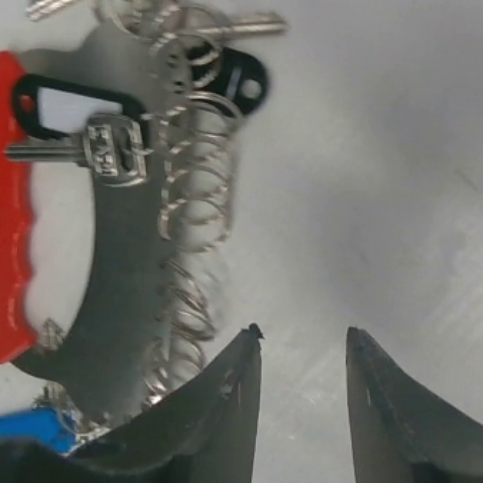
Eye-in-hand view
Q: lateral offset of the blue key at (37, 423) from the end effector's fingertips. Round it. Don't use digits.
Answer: Left by eleven centimetres.
